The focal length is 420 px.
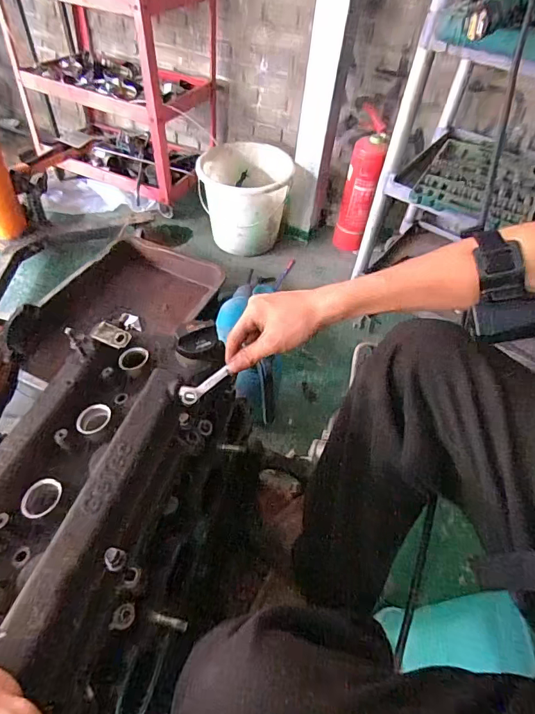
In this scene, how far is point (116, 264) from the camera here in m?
1.339

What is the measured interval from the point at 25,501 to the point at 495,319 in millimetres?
448

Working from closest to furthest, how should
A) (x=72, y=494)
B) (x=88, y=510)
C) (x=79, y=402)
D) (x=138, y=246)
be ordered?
(x=88, y=510), (x=72, y=494), (x=79, y=402), (x=138, y=246)

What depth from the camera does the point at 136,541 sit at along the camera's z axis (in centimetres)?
39.7

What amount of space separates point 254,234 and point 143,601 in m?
1.265

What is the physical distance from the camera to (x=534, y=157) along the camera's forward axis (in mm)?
1208

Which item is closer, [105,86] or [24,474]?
[24,474]

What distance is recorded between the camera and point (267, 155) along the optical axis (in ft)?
4.875

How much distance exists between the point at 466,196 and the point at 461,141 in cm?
36.7

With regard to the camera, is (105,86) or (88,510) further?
(105,86)

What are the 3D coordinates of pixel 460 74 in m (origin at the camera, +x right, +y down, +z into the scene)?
(0.569, -0.844, 1.198)

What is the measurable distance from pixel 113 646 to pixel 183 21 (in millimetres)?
1867

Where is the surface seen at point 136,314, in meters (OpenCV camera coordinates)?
(-0.425, -0.143, 1.306)

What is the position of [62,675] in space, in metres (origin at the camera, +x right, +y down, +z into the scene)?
(-0.154, 0.235, 0.323)

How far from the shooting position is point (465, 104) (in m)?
1.257

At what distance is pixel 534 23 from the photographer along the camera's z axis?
67.6 cm

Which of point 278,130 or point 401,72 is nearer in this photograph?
point 401,72

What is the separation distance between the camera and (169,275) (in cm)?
141.7

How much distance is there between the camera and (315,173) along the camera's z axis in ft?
4.958

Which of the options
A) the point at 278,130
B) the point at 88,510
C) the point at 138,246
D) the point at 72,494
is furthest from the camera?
the point at 278,130

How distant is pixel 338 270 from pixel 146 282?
0.721 meters

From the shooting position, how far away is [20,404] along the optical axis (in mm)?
1084

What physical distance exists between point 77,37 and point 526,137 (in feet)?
5.755
